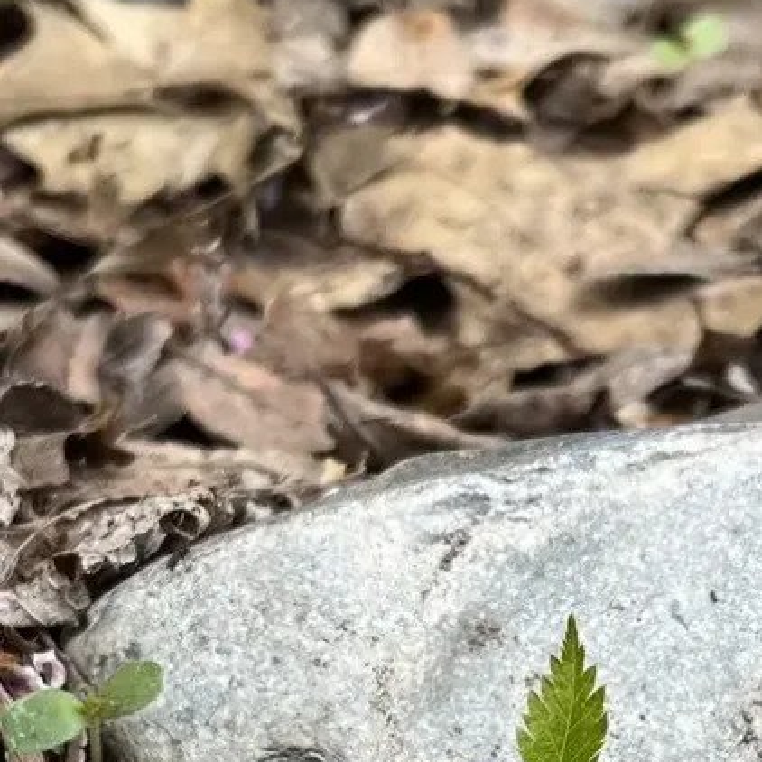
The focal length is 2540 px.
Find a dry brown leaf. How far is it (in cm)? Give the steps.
Position in the image: (529, 237)
Endpoints: (380, 177), (692, 311)
Span in the image = √((692 − 380)² + (311 − 177)²) = 340 px
Real span ≈ 6.1 cm
Distance = focal length × real span / span in the image = 2540 × 6.1 / 340 = 45.6 cm
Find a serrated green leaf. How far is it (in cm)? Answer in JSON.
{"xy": [562, 728], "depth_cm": 26.2}
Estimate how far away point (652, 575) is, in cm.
30.1
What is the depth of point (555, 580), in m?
0.302
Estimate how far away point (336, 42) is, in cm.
49.6
